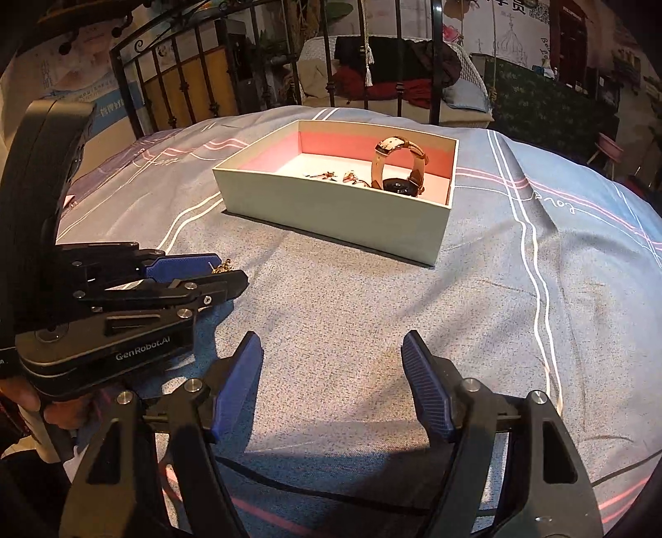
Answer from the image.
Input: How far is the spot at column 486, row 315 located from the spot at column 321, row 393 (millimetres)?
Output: ~98 mm
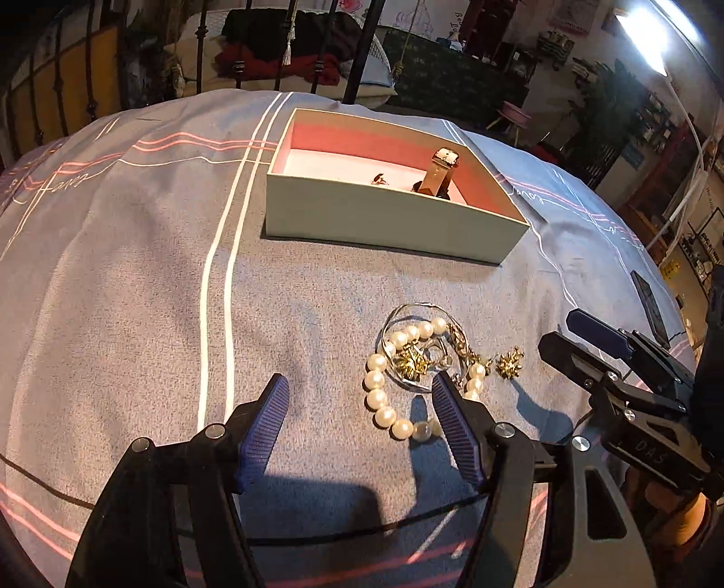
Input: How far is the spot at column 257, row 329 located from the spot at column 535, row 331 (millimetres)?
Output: ~189 mm
